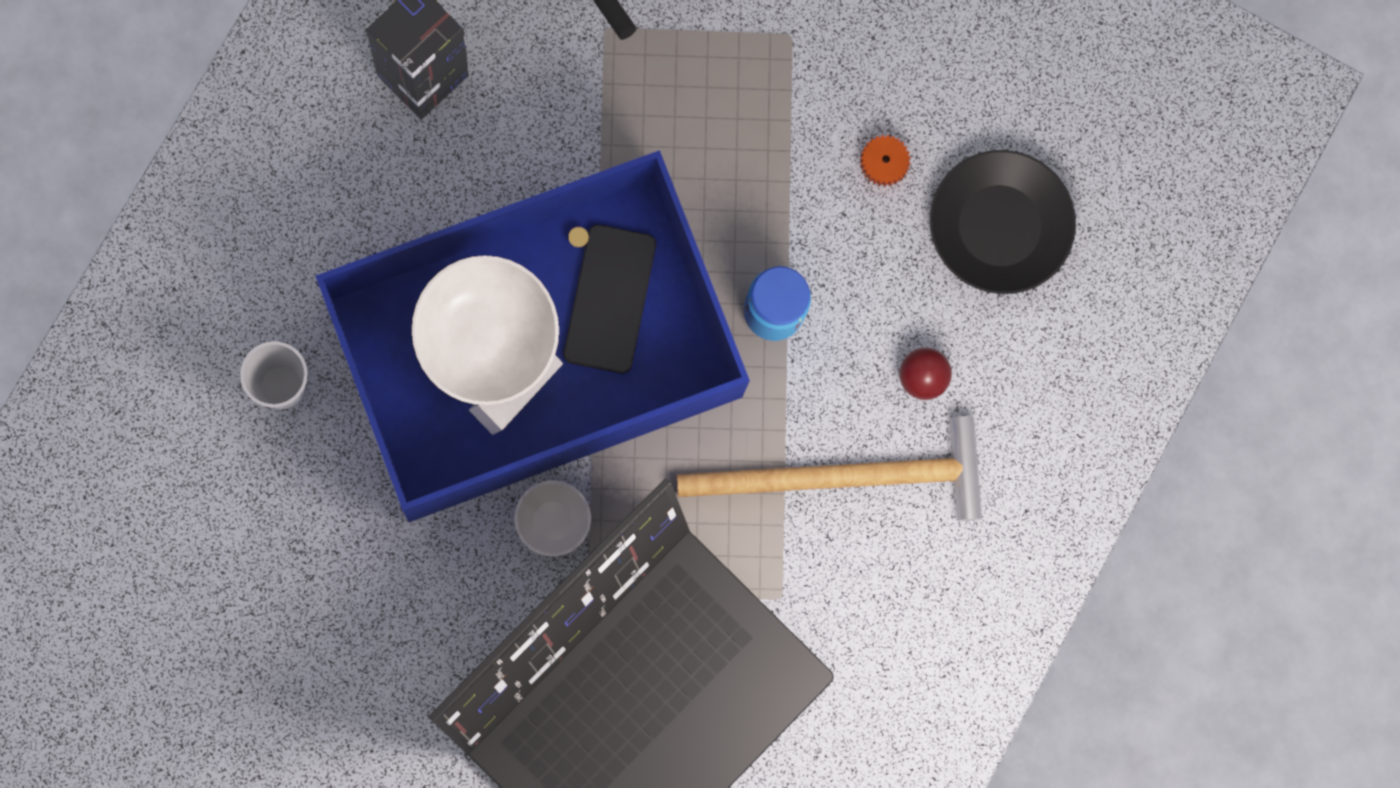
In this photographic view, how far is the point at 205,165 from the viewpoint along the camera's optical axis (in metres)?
3.038

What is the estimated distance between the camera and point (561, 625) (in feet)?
9.391

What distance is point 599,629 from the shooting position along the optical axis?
297.2 cm

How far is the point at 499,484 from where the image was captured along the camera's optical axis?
2.963 metres

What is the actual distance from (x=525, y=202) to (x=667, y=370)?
0.813 feet

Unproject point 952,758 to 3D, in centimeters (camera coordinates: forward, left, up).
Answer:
(298.4, -26.7, -38.5)

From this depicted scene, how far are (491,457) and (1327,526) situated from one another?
56.90 inches

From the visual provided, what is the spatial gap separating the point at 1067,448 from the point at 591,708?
22.94 inches

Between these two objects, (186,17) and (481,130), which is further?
(186,17)

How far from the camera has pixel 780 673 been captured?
2975 millimetres

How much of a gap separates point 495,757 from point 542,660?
0.125 meters

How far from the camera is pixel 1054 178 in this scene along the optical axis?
3.061m

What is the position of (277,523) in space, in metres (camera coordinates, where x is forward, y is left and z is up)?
(2.985, 0.447, -0.137)

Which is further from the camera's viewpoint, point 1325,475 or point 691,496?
point 1325,475

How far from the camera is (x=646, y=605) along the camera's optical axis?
9.771ft

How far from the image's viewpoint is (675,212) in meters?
2.951
